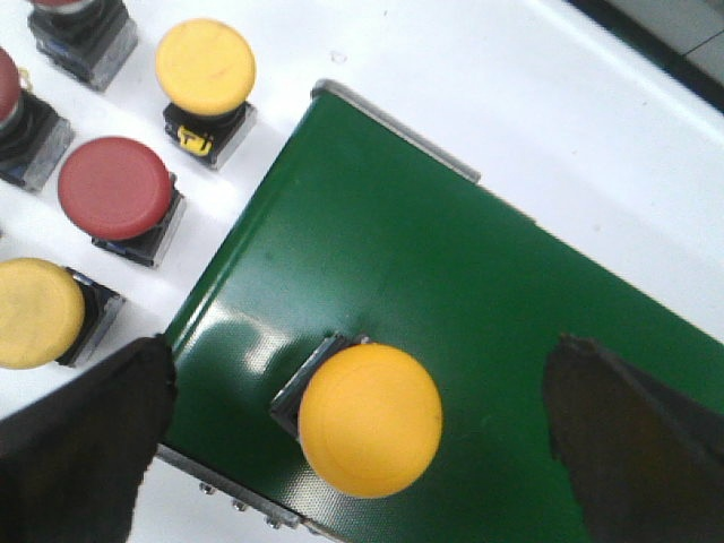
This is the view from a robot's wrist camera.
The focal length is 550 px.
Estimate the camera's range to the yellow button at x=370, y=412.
Approximately 15.0 centimetres
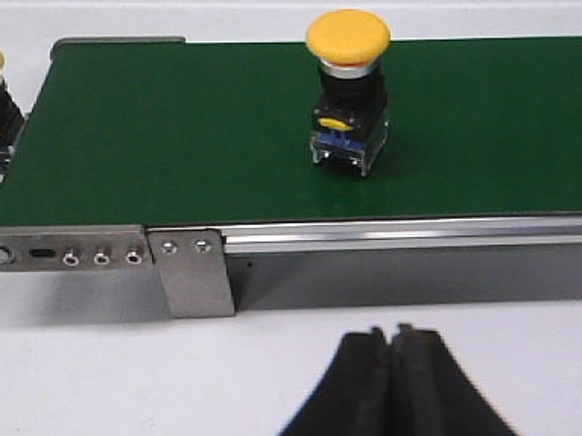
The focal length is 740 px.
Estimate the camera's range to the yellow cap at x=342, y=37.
Approximately 33.5 centimetres
